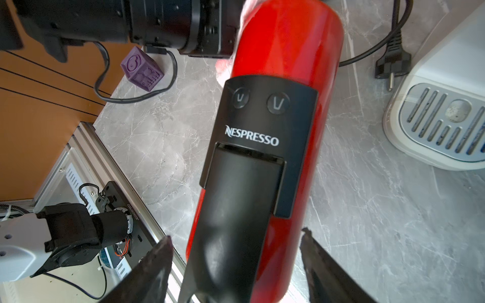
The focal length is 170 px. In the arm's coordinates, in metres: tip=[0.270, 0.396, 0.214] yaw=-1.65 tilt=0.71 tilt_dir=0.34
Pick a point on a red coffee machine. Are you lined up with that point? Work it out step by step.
Red coffee machine: pixel (286, 47)
Going straight down, the gripper lands at: (238, 244)
Offset right in the image ≈ 0.030 m
Offset up in the image ≈ 0.109 m
Image right, in the arm's axes = (cos(yaw), sin(yaw)) = (cos(-1.65), sin(-1.65)) = (-0.079, -0.997)
Image up, in the arm's axes = (-sin(yaw), cos(yaw)) = (0.997, -0.079)
Move = offset right × image right + offset up × image up = 0.030 × (-0.079, -0.997) + 0.109 × (0.997, -0.079) = (0.106, -0.039) m
New position = tip + move = (0.270, 0.396) + (0.106, -0.039) = (0.376, 0.357) m
Distance to move = √(0.106² + (-0.039)²) = 0.113 m
Lined up (within 0.02 m)? 0.113 ≥ 0.02, so no
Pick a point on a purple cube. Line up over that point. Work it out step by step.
Purple cube: pixel (141, 69)
Going straight down, the gripper lands at: (238, 244)
Offset right in the image ≈ -0.272 m
Offset up in the image ≈ 0.251 m
Image right, in the arm's axes = (cos(yaw), sin(yaw)) = (cos(-1.65), sin(-1.65)) = (-0.079, -0.997)
Image up, in the arm's axes = (-sin(yaw), cos(yaw)) = (0.997, -0.079)
Move = offset right × image right + offset up × image up = -0.272 × (-0.079, -0.997) + 0.251 × (0.997, -0.079) = (0.272, 0.251) m
New position = tip + move = (0.270, 0.396) + (0.272, 0.251) = (0.542, 0.647) m
Distance to move = √(0.272² + 0.251²) = 0.370 m
Lined up to begin with (within 0.02 m)? 0.370 ≥ 0.02, so no
